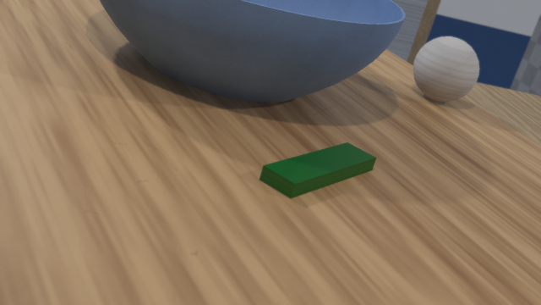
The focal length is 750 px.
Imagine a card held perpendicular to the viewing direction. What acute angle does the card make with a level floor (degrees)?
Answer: 68
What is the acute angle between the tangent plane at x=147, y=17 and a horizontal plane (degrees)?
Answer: 63
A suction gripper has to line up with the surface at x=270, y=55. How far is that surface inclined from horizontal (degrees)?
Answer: 63
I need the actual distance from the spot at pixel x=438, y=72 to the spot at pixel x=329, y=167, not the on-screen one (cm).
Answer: 16.9
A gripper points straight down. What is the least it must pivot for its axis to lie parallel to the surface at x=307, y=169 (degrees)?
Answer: 90
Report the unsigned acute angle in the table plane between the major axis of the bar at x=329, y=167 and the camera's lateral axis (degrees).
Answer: 51
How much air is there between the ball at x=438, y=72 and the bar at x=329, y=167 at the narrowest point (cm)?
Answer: 13.3
